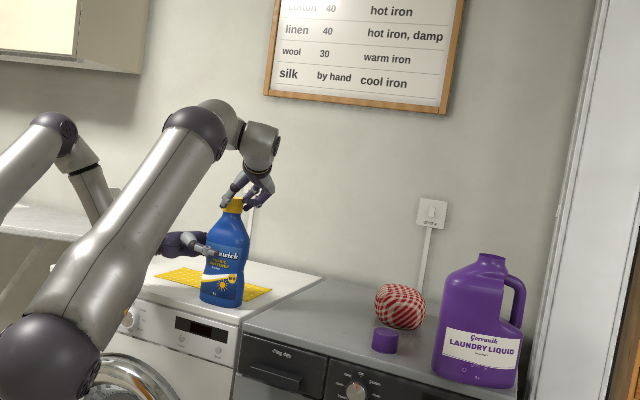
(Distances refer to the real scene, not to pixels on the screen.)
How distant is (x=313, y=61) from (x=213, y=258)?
0.782 metres

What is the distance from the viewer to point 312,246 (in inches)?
69.86

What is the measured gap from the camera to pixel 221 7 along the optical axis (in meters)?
1.867

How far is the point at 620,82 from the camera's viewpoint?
108.4cm

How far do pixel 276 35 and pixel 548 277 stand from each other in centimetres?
114.6

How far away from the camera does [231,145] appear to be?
3.368 feet

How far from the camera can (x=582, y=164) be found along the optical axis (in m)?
1.114

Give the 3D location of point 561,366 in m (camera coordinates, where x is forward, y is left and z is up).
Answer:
(1.143, -0.522, -0.360)

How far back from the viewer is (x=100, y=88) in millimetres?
2073

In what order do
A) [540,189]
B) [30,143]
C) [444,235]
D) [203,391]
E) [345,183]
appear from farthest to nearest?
[345,183] > [444,235] > [540,189] > [203,391] > [30,143]

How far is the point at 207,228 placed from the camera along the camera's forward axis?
1920 mm

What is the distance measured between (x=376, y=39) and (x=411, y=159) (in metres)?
0.392

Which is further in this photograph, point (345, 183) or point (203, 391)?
point (345, 183)

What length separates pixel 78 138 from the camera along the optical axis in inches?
44.98

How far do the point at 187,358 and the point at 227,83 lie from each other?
984 millimetres

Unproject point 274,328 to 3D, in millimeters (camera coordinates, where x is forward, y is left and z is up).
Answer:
(1199, 103, -291)

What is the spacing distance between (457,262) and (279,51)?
0.901 meters

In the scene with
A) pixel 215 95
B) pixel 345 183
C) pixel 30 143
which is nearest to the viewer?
pixel 30 143

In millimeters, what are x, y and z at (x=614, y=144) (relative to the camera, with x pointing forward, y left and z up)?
(1092, -608, 115)

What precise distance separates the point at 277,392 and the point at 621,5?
3.598 feet

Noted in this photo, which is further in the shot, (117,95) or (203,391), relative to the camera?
(117,95)

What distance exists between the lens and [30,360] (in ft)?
1.813

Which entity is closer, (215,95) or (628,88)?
(628,88)
